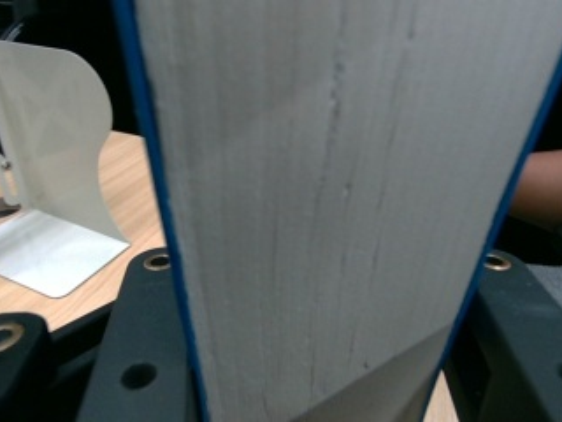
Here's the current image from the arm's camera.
the rack seen at (39, 167) distance from viewpoint - 36 centimeters
the surface at (44, 130) distance from viewpoint - 34 centimeters
the surface at (116, 276) distance from viewpoint - 33 centimeters
the surface at (50, 268) distance from viewpoint - 33 centimeters
the surface at (248, 317) distance from viewpoint - 5 centimeters
